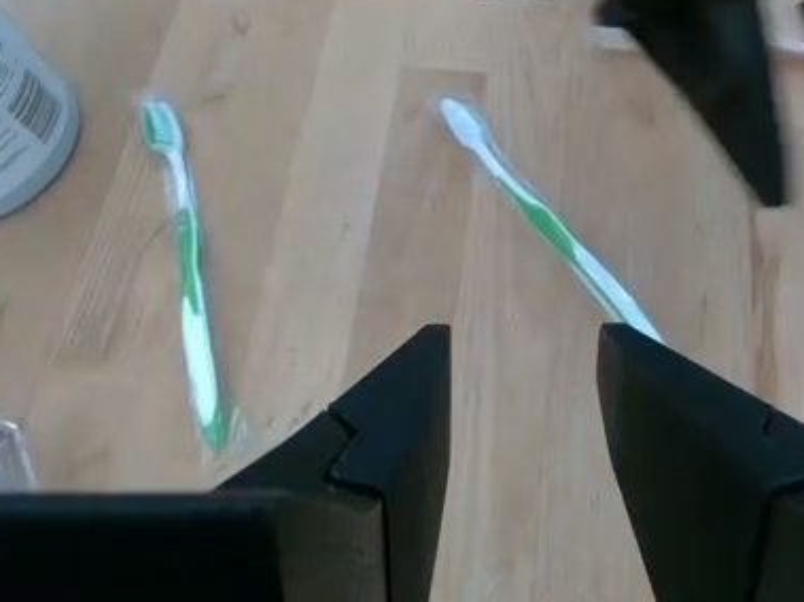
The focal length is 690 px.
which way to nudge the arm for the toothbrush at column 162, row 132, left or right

Left

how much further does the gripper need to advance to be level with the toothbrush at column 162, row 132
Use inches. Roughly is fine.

~10 in

